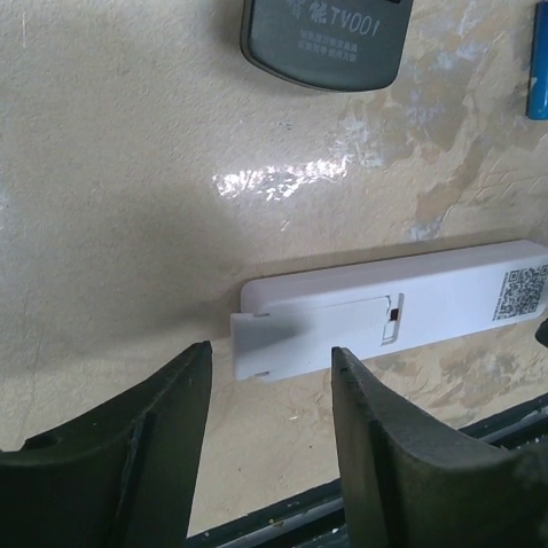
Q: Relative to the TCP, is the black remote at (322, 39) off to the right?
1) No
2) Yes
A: 2
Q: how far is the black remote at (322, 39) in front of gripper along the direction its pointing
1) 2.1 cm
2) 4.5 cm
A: 2
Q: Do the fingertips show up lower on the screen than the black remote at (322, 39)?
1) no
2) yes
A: 2
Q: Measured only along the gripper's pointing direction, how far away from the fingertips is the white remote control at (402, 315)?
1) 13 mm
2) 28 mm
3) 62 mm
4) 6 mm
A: 2
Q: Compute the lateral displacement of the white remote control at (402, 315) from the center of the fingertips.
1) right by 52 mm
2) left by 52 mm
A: 1
